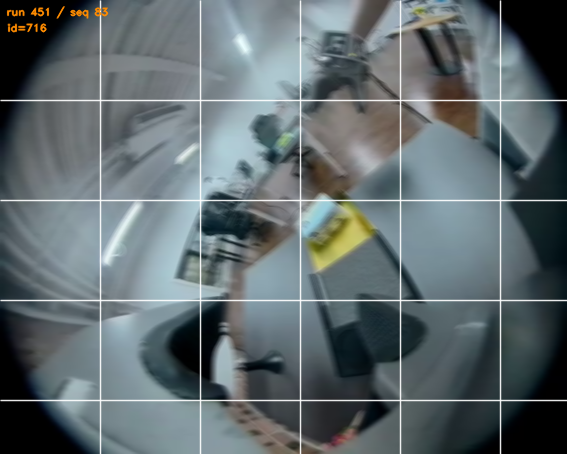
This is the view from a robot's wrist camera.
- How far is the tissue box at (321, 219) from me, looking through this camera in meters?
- about 0.35m
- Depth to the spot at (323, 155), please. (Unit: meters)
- about 1.22m
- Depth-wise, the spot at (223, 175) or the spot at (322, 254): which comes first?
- the spot at (322, 254)
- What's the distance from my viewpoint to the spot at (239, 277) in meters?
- about 2.84m
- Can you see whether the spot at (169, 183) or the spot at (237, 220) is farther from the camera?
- the spot at (169, 183)
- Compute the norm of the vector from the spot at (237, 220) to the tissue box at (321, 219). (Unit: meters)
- about 2.27m
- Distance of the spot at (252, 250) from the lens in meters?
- about 2.75m
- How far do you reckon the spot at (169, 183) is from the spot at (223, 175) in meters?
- about 2.14m
